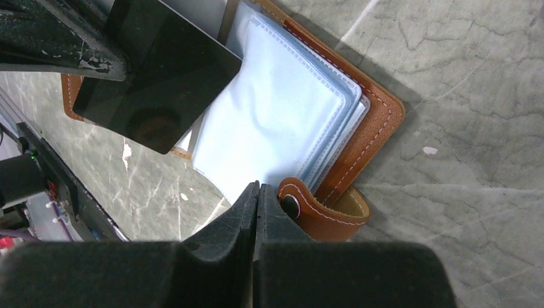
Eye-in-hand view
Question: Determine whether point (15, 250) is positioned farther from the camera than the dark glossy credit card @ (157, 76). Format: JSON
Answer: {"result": false}

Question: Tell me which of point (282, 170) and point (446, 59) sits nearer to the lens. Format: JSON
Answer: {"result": "point (446, 59)"}

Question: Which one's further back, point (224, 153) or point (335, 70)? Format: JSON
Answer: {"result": "point (224, 153)"}

